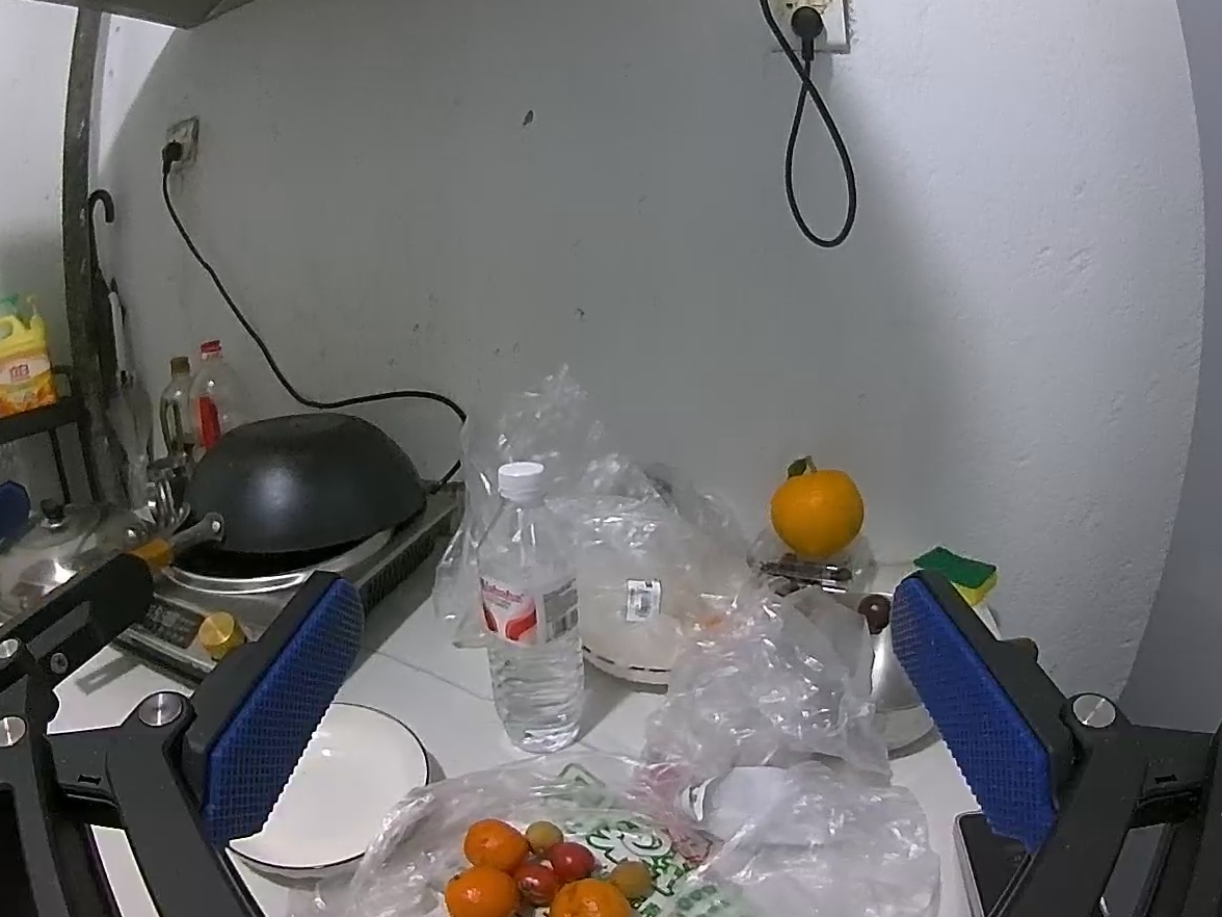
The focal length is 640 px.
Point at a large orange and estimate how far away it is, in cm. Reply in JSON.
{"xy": [817, 511], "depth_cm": 59.9}
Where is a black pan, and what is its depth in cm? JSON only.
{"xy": [291, 482], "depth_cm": 59.2}
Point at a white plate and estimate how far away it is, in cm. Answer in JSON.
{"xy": [361, 763], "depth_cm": 39.4}
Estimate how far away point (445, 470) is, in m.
0.827
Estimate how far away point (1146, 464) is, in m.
0.592
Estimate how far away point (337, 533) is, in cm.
59.5
